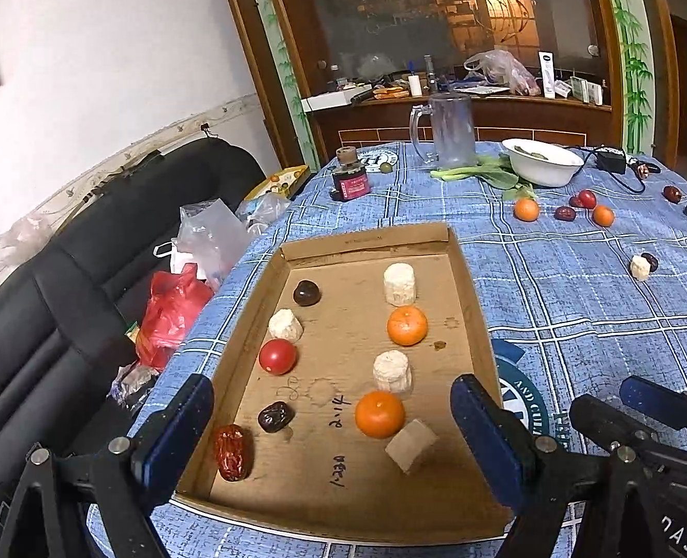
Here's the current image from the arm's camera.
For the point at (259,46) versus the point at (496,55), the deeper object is the point at (259,46).
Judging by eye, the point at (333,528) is 15.3 centimetres from the camera.
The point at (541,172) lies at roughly 41.1 centimetres from the camera.
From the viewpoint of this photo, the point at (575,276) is 27.7 centimetres away.
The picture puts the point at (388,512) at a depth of 15.6 centimetres.
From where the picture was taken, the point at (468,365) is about 23.4 centimetres away.
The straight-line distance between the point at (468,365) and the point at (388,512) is 13.0 centimetres.
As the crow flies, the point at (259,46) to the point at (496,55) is 105.1 centimetres.
